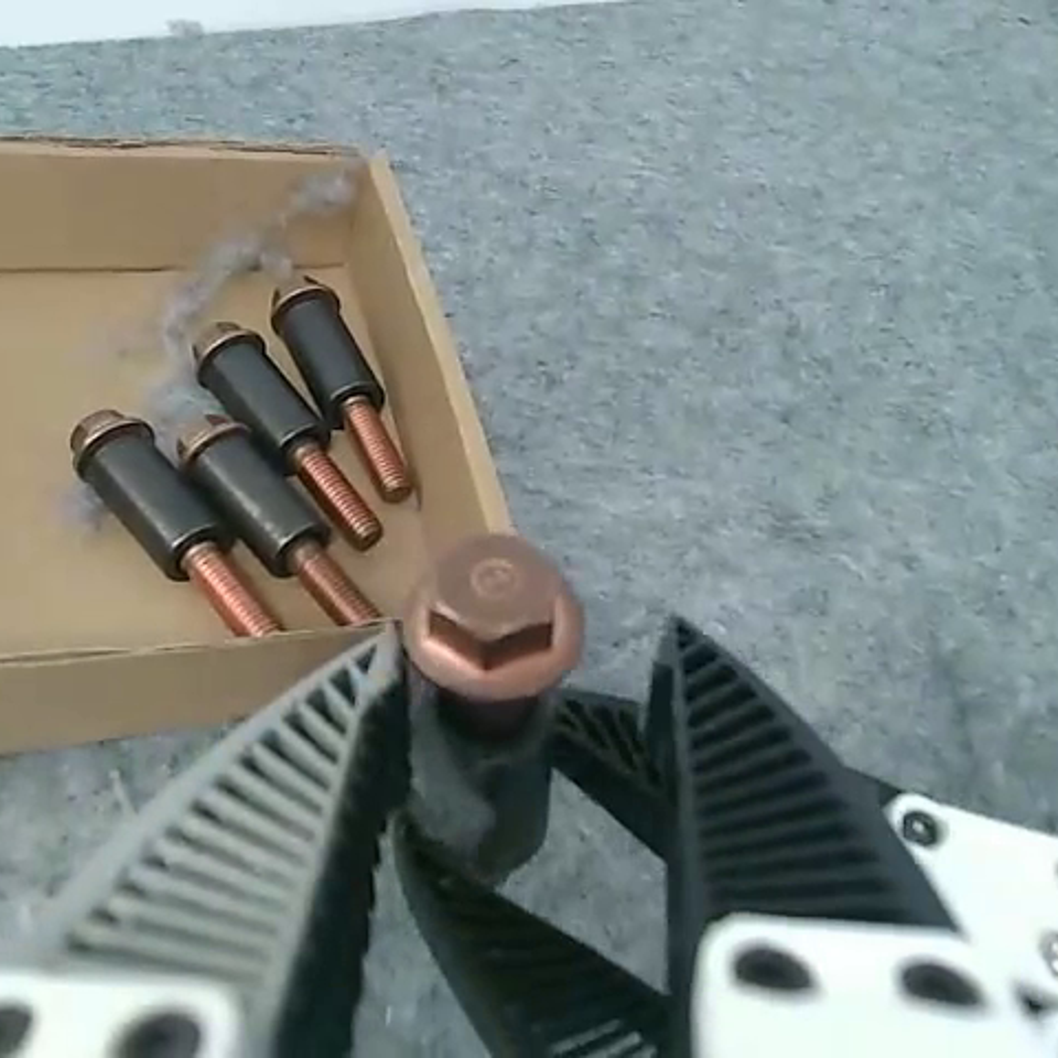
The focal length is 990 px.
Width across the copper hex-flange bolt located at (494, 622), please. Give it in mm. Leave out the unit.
19
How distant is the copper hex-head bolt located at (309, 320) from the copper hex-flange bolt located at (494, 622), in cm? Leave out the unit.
19.4
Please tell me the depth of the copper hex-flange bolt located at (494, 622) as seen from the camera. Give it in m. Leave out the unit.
0.109
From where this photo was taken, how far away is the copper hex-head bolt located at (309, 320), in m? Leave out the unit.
0.280
